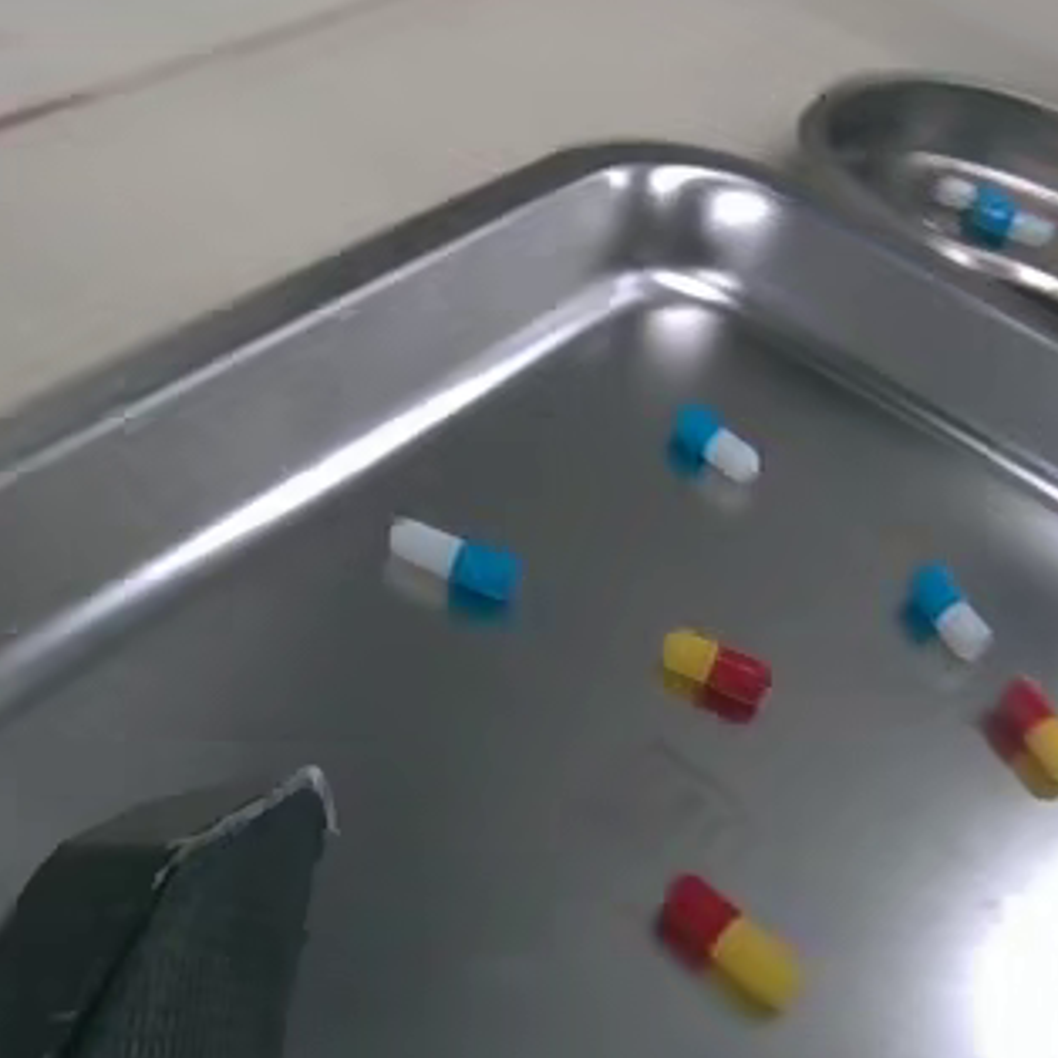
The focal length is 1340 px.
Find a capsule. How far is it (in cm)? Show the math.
Position in the image: (726, 948)
Opposite edges: (668, 900), (793, 996)
Size in pixels = sqrt((793 - 668)^2 + (996 - 900)^2) = 158 px
Actual size ≈ 2.2 cm
Distance = focal length * actual size / size in pixels = 1340 * 2.2 / 158 = 18.7 cm
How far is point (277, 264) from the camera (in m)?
0.27
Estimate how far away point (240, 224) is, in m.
0.28
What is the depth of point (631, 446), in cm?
26.1
